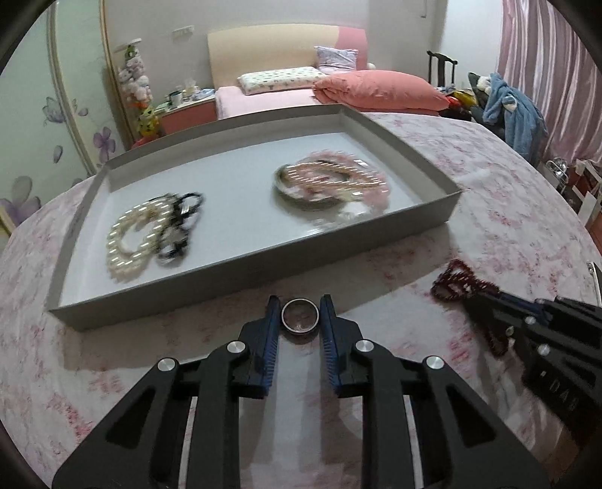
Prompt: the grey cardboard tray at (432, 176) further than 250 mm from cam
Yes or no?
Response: no

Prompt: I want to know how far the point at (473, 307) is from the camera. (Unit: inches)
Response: 4.5

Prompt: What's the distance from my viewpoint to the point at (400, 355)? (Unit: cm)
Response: 10.9

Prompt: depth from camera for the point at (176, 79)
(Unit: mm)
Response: 1408

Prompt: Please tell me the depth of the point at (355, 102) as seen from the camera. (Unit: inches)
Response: 37.6

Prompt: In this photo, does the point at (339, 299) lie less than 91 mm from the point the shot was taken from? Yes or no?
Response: no

